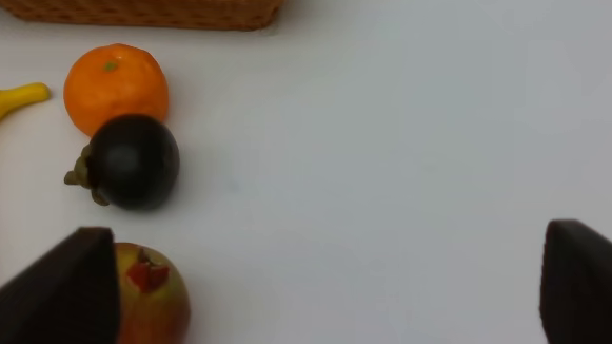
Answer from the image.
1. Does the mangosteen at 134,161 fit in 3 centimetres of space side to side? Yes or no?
no
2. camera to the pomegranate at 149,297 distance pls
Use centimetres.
32 centimetres
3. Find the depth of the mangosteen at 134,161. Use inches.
16 inches
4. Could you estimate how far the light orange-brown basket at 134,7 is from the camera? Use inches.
20 inches
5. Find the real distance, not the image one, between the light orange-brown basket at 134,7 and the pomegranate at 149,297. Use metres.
0.27 metres
